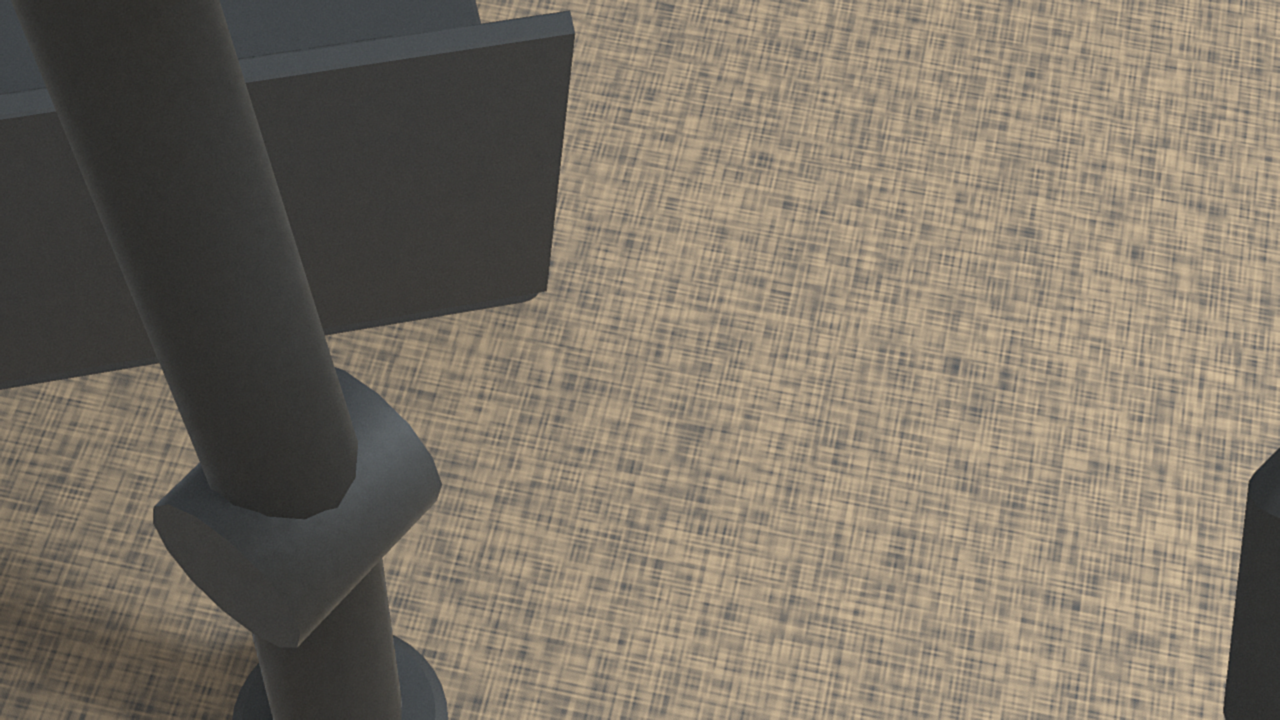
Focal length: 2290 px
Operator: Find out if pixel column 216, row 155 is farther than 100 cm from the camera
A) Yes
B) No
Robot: B
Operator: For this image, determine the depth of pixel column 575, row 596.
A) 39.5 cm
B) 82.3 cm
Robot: B
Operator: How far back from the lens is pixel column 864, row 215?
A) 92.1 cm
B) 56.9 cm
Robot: A
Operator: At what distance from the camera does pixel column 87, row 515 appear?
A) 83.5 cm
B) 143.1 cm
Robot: A
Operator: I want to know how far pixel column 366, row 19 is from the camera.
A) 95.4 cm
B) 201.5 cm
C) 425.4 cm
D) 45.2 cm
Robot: A
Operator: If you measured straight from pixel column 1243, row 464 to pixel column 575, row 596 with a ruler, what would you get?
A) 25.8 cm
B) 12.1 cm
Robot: A
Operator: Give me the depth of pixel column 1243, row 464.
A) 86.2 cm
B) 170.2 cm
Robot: A
